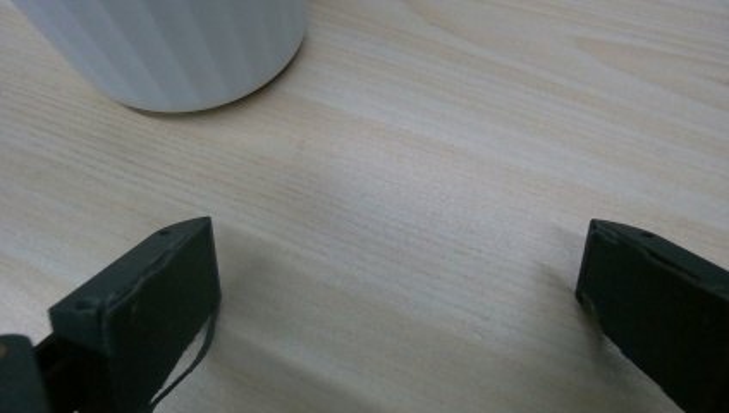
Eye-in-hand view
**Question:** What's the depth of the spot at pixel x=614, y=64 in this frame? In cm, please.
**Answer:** approximately 13.7 centimetres

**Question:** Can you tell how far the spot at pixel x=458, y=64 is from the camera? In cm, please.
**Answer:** approximately 13.7 centimetres

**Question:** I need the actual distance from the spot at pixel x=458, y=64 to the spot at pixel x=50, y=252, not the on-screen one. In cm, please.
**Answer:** approximately 14.3 centimetres

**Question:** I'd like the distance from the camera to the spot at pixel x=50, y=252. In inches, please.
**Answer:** approximately 4.1 inches

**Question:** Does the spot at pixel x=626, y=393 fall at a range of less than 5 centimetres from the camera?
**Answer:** no

